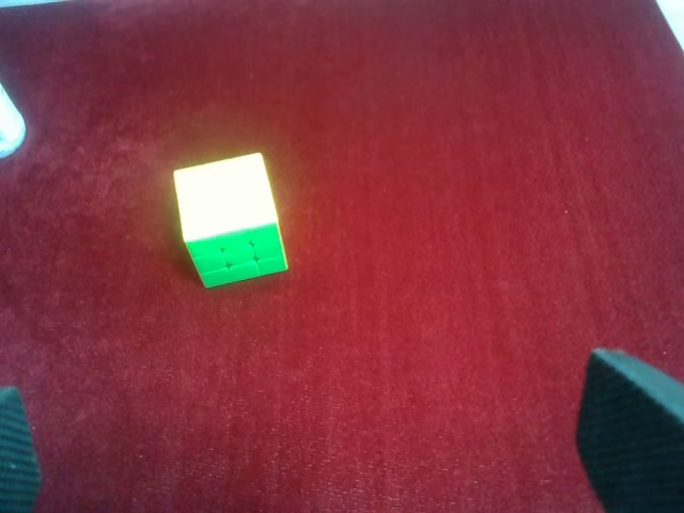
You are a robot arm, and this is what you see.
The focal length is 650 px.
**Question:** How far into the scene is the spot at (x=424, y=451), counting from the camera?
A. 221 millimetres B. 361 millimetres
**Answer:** B.

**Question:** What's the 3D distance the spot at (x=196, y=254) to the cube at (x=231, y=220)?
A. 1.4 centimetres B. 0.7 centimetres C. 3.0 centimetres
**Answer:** C.

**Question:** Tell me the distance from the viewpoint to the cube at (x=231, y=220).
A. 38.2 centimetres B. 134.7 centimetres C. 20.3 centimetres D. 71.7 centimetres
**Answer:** A.

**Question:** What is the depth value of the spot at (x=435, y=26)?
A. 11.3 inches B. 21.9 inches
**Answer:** B.

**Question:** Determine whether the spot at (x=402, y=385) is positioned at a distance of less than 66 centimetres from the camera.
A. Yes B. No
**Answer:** A.

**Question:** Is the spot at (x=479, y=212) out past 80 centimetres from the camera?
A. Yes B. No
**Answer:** B.

